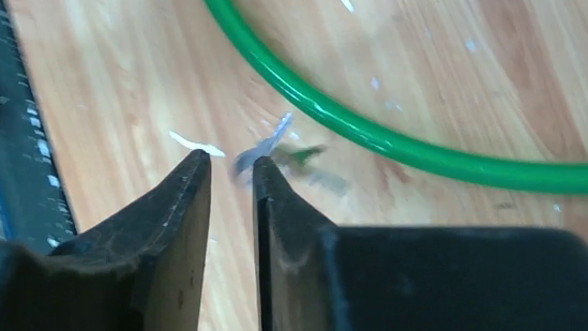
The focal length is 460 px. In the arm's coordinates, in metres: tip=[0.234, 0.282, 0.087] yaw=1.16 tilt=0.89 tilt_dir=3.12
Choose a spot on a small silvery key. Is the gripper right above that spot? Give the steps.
Small silvery key: at (271, 138)
Spot straight below the gripper: (305, 134)
Error right in the picture ≈ -0.017 m
Error up in the picture ≈ -0.003 m
Picture right, in the arm's axes = (cos(yaw), sin(yaw)) = (cos(1.16), sin(1.16)) = (0.399, 0.917)
Picture up, in the arm's axes = (-sin(yaw), cos(yaw)) = (-0.917, 0.399)
Move = error right * picture right + error up * picture up = -0.017 * (0.399, 0.917) + (-0.003) * (-0.917, 0.399) = (-0.004, -0.017) m
Goal = tip + move = (0.234, 0.282) + (-0.004, -0.017) = (0.230, 0.265) m
Distance to move = sqrt((-0.004)^2 + (-0.017)^2) = 0.017 m
Lined up (within 0.02 m)? 0.017 < 0.02, so yes
